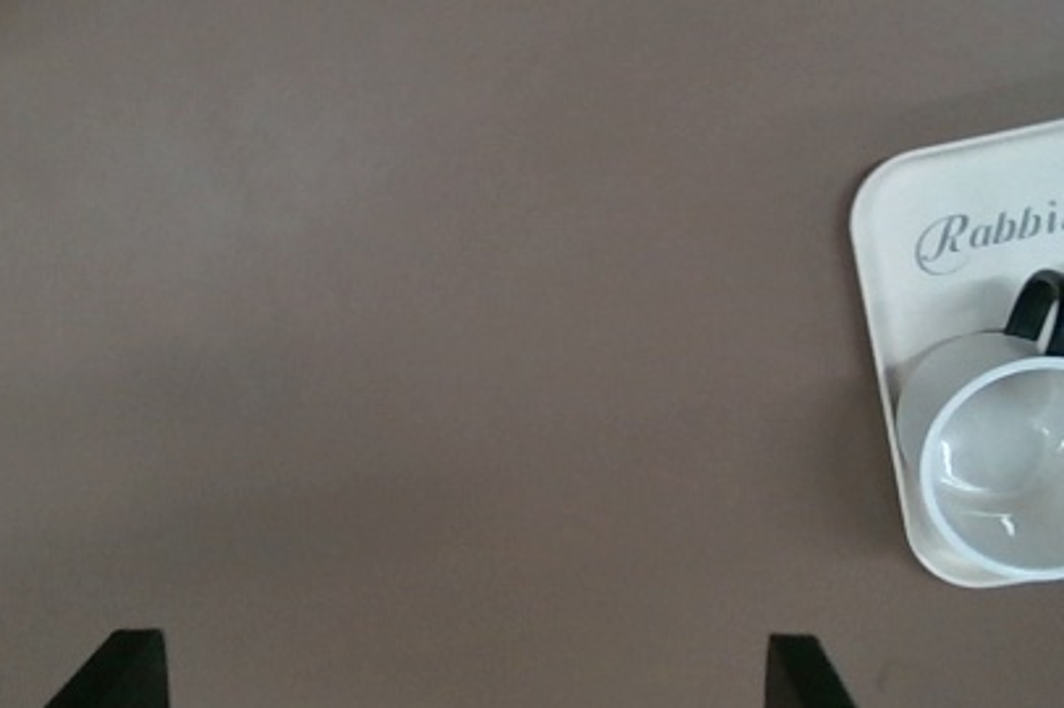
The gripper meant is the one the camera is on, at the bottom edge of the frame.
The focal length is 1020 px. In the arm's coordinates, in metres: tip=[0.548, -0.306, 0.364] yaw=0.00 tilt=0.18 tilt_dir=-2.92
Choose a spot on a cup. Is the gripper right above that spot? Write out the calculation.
Cup: at (1036, 457)
Going straight down, the gripper lands at: (635, 333)
Gap right in the image ≈ 0.197 m
Gap up in the image ≈ -0.061 m
Image right, in the arm's axes = (cos(yaw), sin(yaw)) = (cos(0.00), sin(0.00)) = (1.000, 0.000)
Image up, in the arm's axes = (-sin(yaw), cos(yaw)) = (0.000, 1.000)
Move = gap right · image right + gap up · image up = 0.197 · (1.000, 0.000) + (-0.061) · (0.000, 1.000) = (0.197, -0.061) m
New position = tip + move = (0.548, -0.306) + (0.197, -0.061) = (0.745, -0.367) m
Distance to move = √(0.197² + (-0.061)²) = 0.206 m
Lined up (within 0.02 m)? 0.206 ≥ 0.02, so no
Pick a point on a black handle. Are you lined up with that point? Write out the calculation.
Black handle: at (1049, 292)
Going straight down, the gripper lands at: (635, 333)
Gap right in the image ≈ 0.188 m
Gap up in the image ≈ 0.026 m
Image right, in the arm's axes = (cos(yaw), sin(yaw)) = (cos(0.00), sin(0.00)) = (1.000, 0.000)
Image up, in the arm's axes = (-sin(yaw), cos(yaw)) = (0.000, 1.000)
Move = gap right · image right + gap up · image up = 0.188 · (1.000, 0.000) + 0.026 · (0.000, 1.000) = (0.188, 0.026) m
New position = tip + move = (0.548, -0.306) + (0.188, 0.026) = (0.736, -0.280) m
Distance to move = √(0.188² + 0.026²) = 0.190 m
Lined up (within 0.02 m)? 0.190 ≥ 0.02, so no
